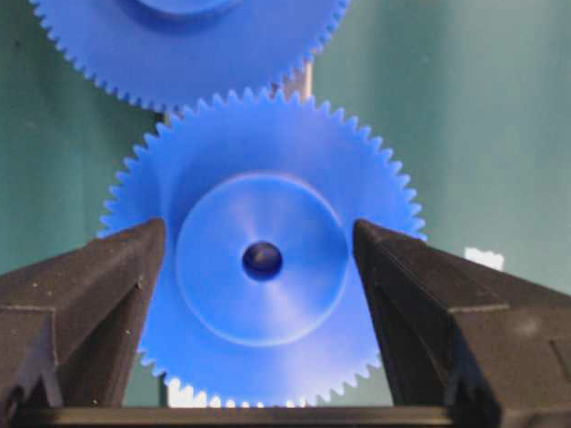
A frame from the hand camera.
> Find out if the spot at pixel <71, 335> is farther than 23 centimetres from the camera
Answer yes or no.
no
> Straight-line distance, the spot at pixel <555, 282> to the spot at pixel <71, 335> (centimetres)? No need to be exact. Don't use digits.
twenty-two centimetres
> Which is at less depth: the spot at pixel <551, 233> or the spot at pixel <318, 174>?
the spot at pixel <318, 174>
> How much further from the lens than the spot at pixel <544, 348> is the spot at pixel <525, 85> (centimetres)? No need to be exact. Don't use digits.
sixteen centimetres
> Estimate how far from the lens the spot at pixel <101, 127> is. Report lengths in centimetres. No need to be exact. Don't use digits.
twenty-six centimetres
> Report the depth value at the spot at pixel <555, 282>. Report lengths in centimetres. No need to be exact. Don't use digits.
twenty-five centimetres
